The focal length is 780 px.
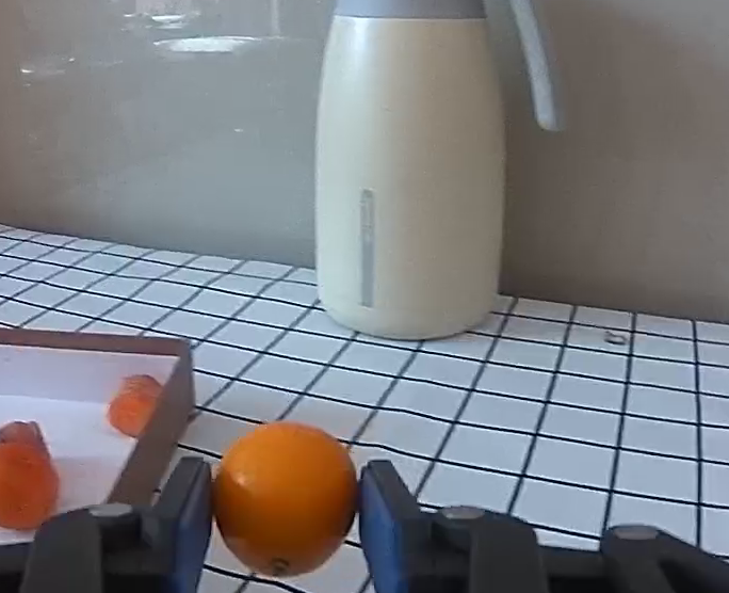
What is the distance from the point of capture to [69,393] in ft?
1.48

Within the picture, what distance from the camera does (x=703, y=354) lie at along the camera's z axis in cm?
52.4

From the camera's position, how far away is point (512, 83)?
1.914 ft

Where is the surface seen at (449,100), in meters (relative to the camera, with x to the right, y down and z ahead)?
(0.055, -0.123, 0.491)

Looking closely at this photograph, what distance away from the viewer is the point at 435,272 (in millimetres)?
525

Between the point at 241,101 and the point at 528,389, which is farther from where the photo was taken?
the point at 241,101

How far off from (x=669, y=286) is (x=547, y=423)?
0.709 feet

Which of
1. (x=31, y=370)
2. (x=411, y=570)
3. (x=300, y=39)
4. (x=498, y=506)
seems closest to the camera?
(x=411, y=570)

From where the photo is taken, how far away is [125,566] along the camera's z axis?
0.297 ft

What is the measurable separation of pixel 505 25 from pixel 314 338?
0.870 ft

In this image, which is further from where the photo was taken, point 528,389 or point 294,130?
point 294,130

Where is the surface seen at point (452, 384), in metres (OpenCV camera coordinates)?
(0.055, 0.054, 0.490)

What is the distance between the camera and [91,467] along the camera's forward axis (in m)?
0.39

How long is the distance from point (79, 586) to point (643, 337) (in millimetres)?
529

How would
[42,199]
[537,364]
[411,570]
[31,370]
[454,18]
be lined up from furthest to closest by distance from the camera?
[42,199], [537,364], [454,18], [31,370], [411,570]

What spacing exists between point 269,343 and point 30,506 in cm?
23.7

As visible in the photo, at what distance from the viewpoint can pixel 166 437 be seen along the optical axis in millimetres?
399

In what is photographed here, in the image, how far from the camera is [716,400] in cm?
46.4

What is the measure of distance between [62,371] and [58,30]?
1.415ft

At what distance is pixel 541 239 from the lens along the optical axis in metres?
0.62

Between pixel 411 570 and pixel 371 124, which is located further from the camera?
pixel 371 124

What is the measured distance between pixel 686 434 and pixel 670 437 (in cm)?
1.0

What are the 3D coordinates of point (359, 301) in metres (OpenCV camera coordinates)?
(-0.003, 0.003, 0.542)
